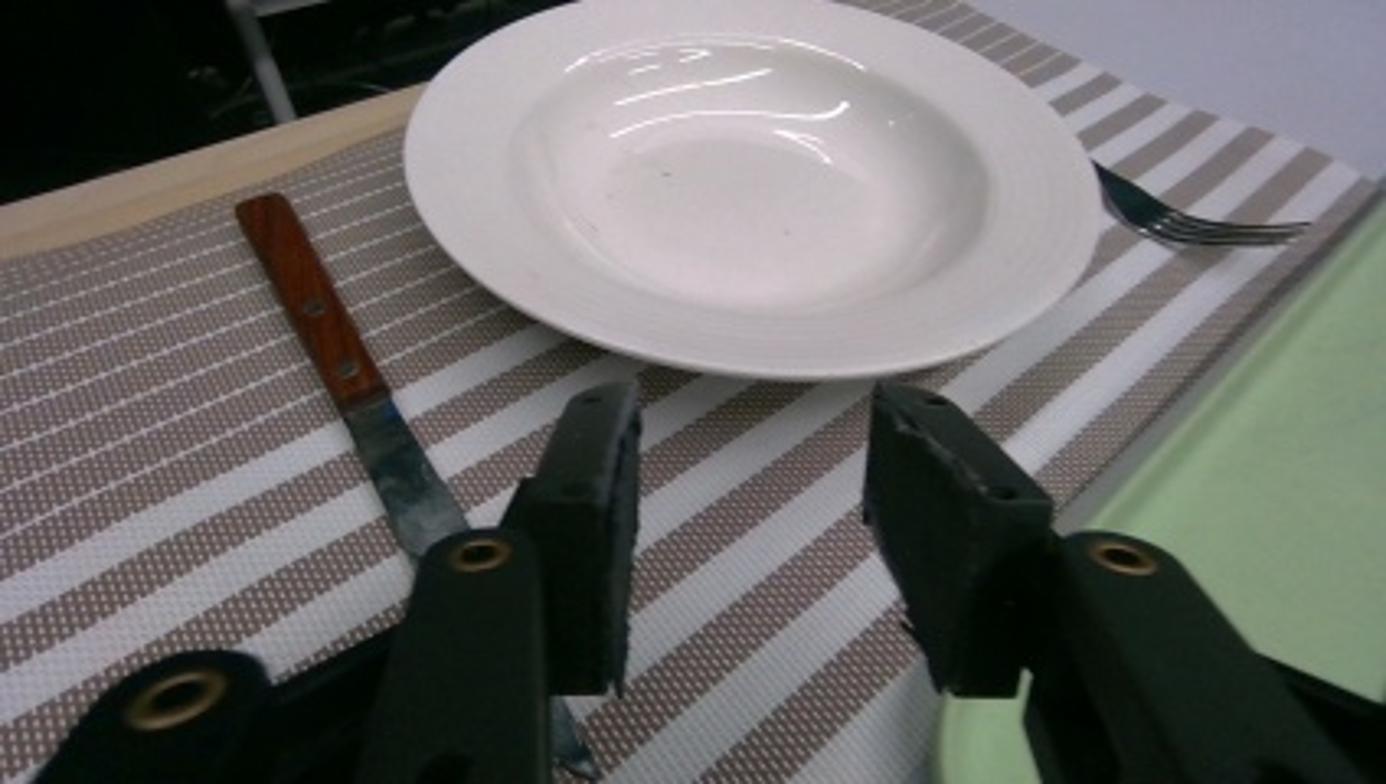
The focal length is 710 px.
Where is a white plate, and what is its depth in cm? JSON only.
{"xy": [746, 184], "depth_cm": 24.7}
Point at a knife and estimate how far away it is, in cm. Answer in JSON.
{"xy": [426, 514], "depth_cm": 16.6}
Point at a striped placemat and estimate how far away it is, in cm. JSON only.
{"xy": [194, 534], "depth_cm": 16.3}
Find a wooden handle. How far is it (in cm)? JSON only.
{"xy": [272, 227], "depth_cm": 22.0}
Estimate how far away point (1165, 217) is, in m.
0.263
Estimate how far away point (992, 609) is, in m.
0.075
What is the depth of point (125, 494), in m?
0.168
